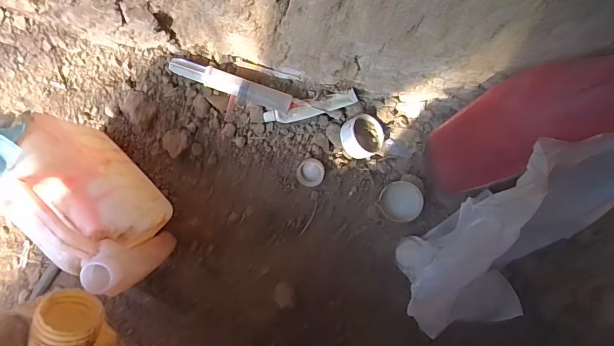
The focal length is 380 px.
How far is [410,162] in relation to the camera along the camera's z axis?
46.4 cm

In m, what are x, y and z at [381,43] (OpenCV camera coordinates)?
(0.064, -0.111, 0.332)

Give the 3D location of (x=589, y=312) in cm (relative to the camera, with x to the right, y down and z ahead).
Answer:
(32.0, 15.8, 45.1)

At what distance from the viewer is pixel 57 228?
0.882ft

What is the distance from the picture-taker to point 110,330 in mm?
257

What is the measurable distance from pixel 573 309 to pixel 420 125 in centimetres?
27.3

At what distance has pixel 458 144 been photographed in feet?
1.27

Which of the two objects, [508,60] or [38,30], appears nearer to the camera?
[508,60]

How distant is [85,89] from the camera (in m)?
0.44

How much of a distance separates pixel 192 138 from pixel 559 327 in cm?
48.4

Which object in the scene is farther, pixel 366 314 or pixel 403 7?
pixel 366 314

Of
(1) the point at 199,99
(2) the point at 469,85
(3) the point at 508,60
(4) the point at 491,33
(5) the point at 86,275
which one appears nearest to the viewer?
(5) the point at 86,275

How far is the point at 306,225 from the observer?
0.46 metres

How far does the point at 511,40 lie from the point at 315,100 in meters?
0.20

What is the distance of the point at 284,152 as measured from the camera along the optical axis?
1.452 ft

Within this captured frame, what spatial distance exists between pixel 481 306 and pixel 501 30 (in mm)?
270

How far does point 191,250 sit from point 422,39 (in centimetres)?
33.4

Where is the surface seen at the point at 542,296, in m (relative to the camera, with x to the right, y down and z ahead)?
(0.275, 0.145, 0.463)

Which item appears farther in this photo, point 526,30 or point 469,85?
point 469,85

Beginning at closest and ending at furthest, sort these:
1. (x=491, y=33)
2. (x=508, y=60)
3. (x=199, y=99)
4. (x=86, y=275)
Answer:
(x=86, y=275) → (x=491, y=33) → (x=508, y=60) → (x=199, y=99)

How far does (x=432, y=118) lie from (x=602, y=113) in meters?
0.21

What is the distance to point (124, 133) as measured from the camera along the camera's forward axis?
0.44 meters

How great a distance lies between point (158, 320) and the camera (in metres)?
0.45
